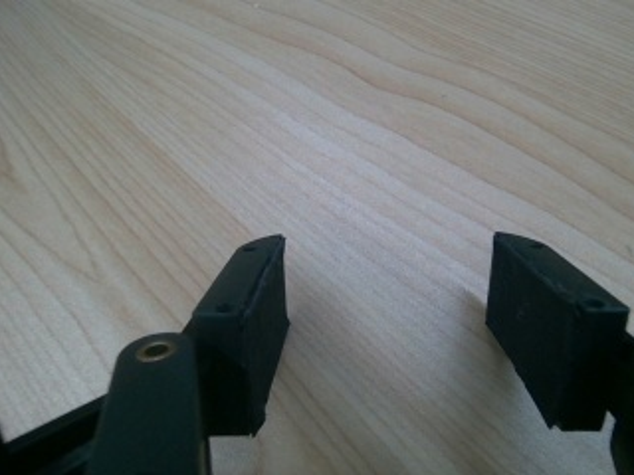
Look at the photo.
From the viewpoint of this photo, pixel (502, 335) is 9.5cm away.
Of pixel (100, 206) and pixel (541, 382), the camera is farther from pixel (100, 206).
The actual distance between pixel (502, 335) and pixel (100, 206) is close to 12.1cm.
In this photo, of pixel (397, 307) and pixel (195, 155), the more distant one is pixel (195, 155).
The distance separating pixel (104, 315) and pixel (195, 155) is roughly 5.7cm.
As far as I can tell, pixel (104, 315) is 11.9cm from the camera.
The estimated depth of pixel (407, 202) from the camera is 13.0cm.
